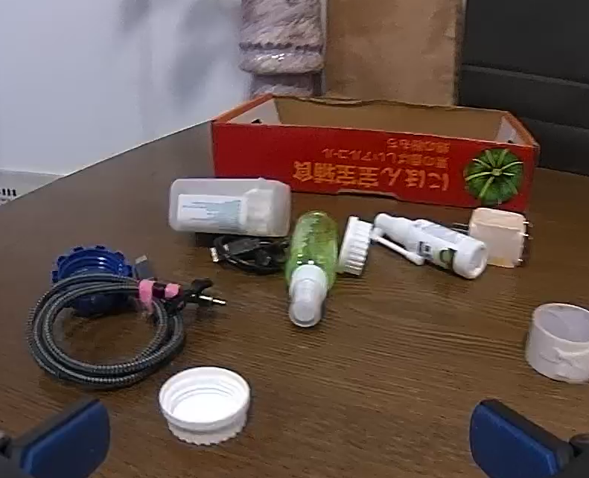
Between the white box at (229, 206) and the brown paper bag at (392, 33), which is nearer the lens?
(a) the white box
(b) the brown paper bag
(a)
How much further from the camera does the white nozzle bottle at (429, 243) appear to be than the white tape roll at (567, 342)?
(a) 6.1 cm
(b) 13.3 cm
(b)
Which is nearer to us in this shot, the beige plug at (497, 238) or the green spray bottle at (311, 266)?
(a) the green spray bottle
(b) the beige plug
(a)
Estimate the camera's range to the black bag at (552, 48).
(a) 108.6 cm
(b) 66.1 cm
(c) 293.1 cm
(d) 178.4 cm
(b)
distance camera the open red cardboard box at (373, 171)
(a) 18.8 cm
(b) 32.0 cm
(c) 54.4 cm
(c)
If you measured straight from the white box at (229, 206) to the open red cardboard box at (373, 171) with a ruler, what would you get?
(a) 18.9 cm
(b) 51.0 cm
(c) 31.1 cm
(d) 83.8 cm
(a)
